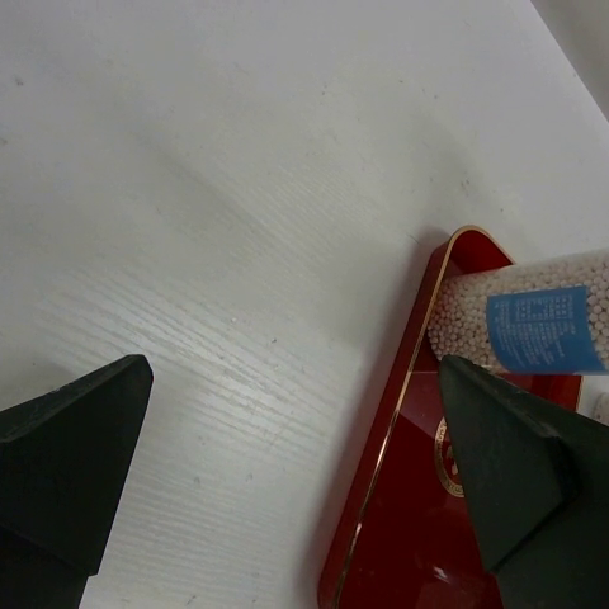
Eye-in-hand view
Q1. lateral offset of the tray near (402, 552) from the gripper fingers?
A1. Right by 5.5 centimetres.

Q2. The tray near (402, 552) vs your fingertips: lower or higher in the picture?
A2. Lower.

